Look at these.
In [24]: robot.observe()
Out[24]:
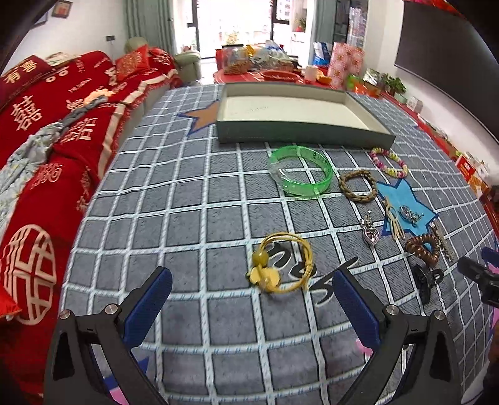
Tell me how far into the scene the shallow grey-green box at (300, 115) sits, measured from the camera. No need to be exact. Around 31 cm.
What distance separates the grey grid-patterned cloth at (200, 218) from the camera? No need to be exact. Around 18 cm.
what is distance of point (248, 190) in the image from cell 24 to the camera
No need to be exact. Around 20 cm.
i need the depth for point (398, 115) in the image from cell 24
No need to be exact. Around 42 cm.
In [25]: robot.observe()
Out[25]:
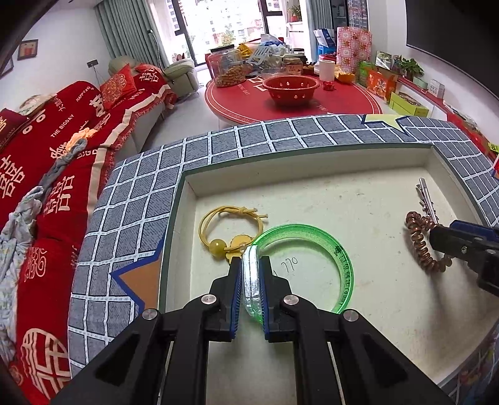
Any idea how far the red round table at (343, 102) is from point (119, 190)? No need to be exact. Around 69 cm.
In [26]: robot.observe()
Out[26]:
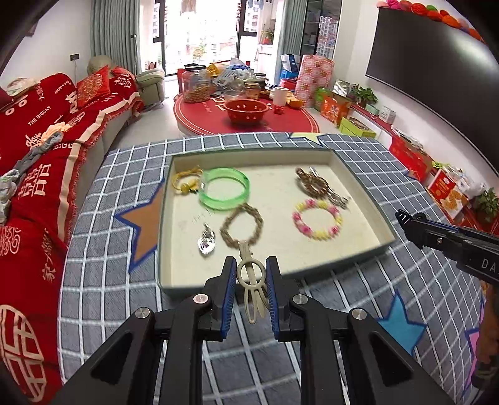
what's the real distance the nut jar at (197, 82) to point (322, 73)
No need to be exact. Around 186 cm.
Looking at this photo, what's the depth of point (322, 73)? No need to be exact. Around 191 cm.
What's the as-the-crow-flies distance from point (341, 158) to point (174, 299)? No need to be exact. Around 34 cm.
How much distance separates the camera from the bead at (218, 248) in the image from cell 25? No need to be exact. Around 14 cm.
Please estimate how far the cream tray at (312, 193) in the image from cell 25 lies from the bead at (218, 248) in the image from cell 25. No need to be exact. Around 10 cm.
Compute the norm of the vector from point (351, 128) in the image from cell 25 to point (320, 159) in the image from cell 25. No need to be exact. Around 13 cm.
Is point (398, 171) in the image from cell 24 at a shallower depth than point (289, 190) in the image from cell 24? No.
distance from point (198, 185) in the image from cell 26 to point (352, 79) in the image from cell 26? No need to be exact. Around 282 cm.
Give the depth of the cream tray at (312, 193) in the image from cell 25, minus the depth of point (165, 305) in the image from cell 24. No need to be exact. 4 cm.
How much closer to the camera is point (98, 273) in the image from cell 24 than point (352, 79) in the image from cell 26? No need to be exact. 175 cm.
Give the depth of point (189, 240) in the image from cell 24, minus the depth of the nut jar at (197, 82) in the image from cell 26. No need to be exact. -83 cm.
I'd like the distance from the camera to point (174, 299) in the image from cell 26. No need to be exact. Around 17 cm.
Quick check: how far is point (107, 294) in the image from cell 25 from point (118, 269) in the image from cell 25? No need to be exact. Around 3 cm.
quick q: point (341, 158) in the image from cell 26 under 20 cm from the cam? No.
